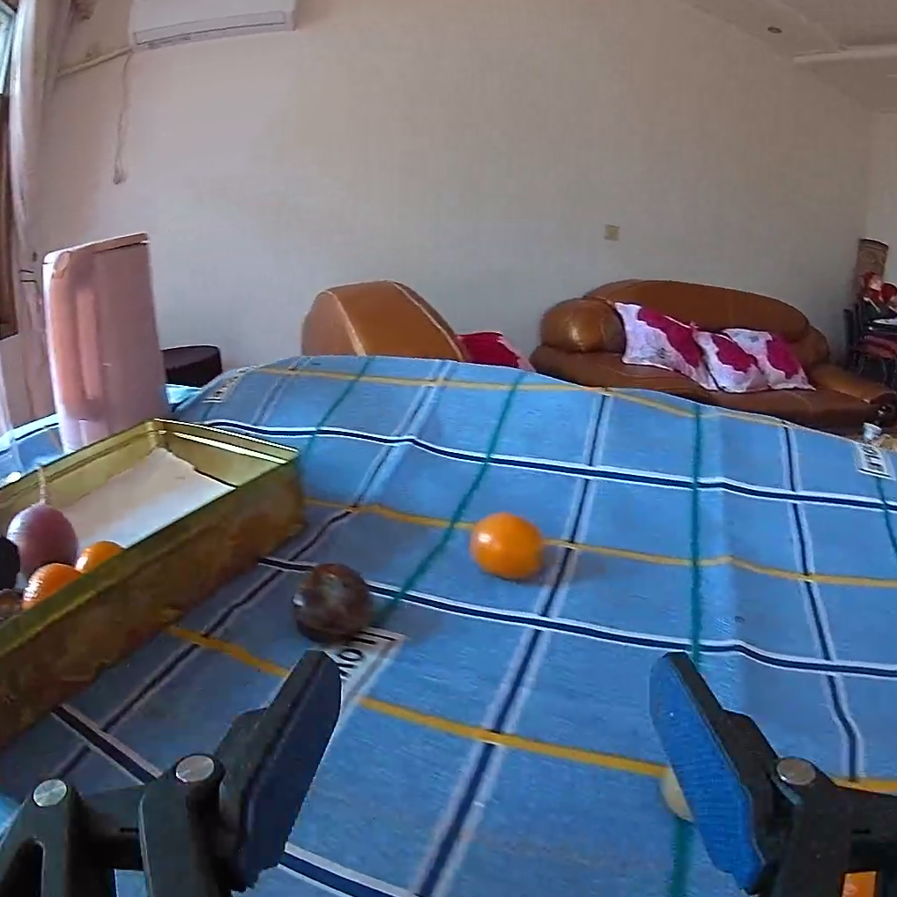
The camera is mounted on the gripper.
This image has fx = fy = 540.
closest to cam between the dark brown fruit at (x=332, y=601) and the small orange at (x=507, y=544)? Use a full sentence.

Checking the dark brown fruit at (x=332, y=601) against the small orange at (x=507, y=544), the one with less depth is the dark brown fruit.

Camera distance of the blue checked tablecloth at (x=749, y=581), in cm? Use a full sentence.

Along the camera's viewing axis, the blue checked tablecloth at (x=749, y=581) is 28.9 centimetres out.

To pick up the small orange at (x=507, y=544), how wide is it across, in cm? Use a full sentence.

The real width of the small orange at (x=507, y=544) is roughly 4.3 centimetres.

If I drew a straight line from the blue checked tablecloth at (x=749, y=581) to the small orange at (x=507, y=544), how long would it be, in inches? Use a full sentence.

The real-world distance between the blue checked tablecloth at (x=749, y=581) and the small orange at (x=507, y=544) is approximately 5.7 inches.

